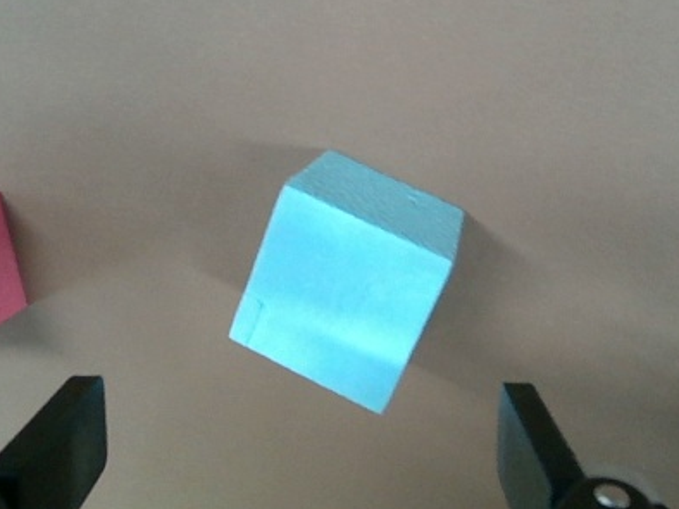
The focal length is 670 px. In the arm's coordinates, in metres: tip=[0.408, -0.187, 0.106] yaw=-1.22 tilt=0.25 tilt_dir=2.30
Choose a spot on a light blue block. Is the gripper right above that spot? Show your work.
Light blue block: pixel (357, 251)
Where the gripper would land: (352, 324)
Error right in the picture ≈ 0.002 m
Error up in the picture ≈ 0.025 m
Picture right, in the arm's axes = (cos(yaw), sin(yaw)) = (cos(-1.22), sin(-1.22)) = (0.344, -0.939)
Picture up, in the arm's axes = (-sin(yaw), cos(yaw)) = (0.939, 0.344)
Move = error right × picture right + error up × picture up = 0.002 × (0.344, -0.939) + 0.025 × (0.939, 0.344) = (0.024, 0.007) m
Goal = tip + move = (0.408, -0.187) + (0.024, 0.007) = (0.432, -0.180) m
Distance to move = √(0.024² + 0.007²) = 0.025 m
Lined up (within 0.02 m)? 0.025 ≥ 0.02, so no
